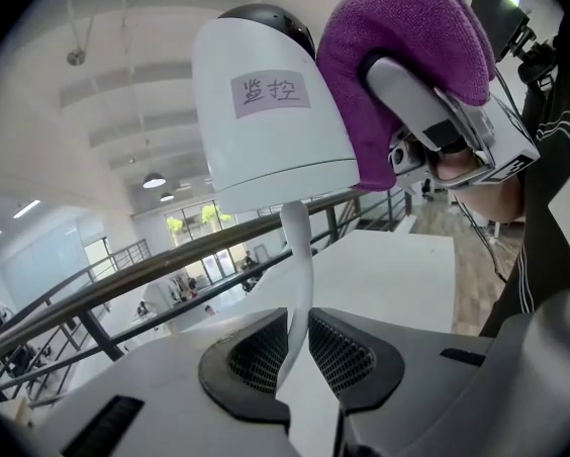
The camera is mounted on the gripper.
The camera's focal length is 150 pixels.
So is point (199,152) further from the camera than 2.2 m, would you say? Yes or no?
yes
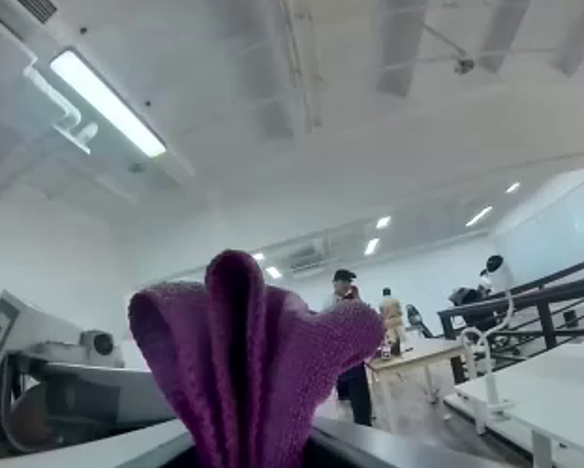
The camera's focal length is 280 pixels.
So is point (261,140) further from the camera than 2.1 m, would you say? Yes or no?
yes
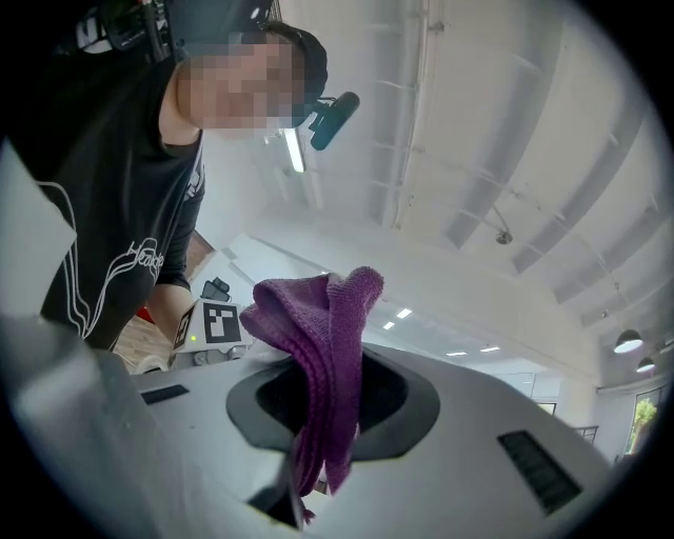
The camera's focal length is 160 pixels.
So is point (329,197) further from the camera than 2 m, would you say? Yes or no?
yes
